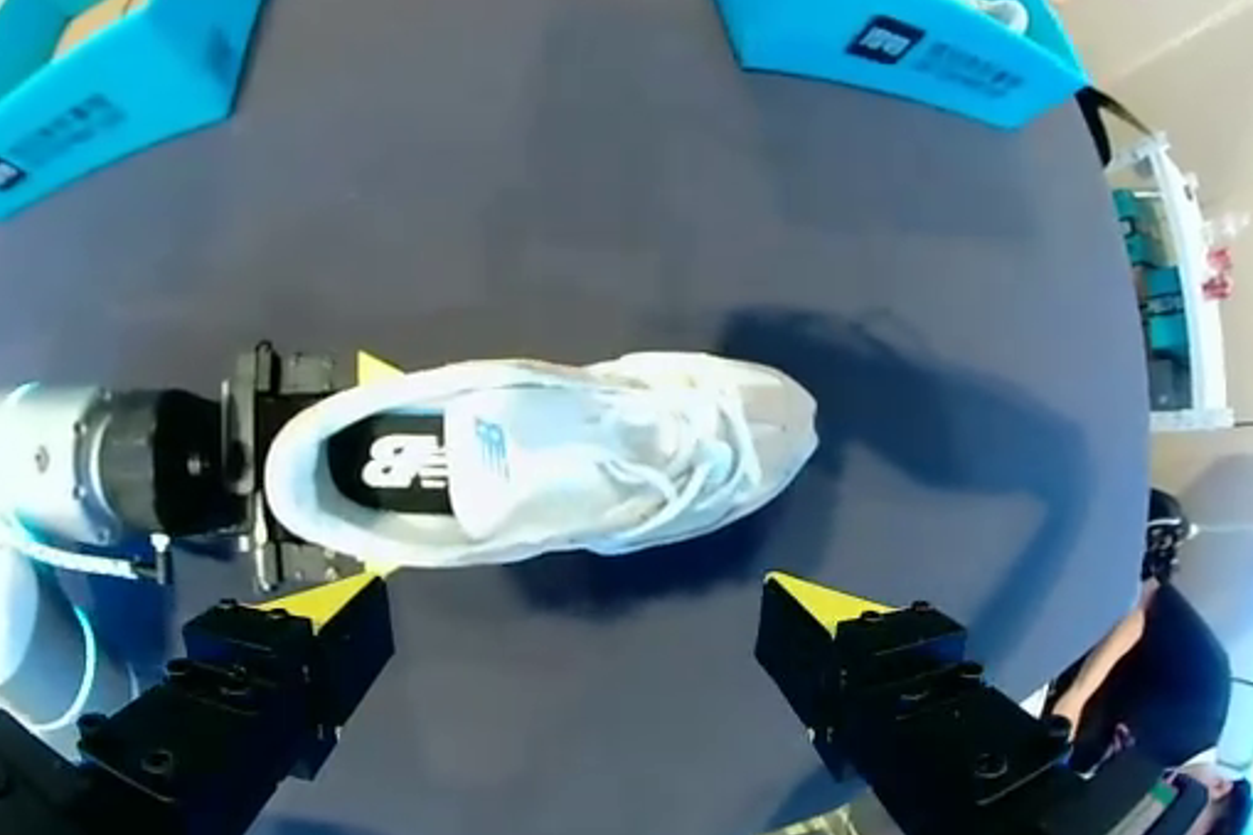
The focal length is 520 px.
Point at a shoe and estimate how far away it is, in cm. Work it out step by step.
Location: (505, 459)
Endpoints: (532, 362), (547, 549)
Span in pixels = √((547 − 532)² + (549 − 362)²) = 188 px
Real span ≈ 7.9 cm
Depth = focal length × real span ÷ span in pixels = 520 × 7.9 ÷ 188 = 21.9 cm
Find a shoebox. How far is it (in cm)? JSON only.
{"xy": [806, 11], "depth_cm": 26.2}
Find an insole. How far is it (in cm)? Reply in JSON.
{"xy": [385, 459], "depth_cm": 25.5}
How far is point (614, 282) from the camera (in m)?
0.319
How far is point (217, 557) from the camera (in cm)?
28.2
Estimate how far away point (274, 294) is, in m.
0.297
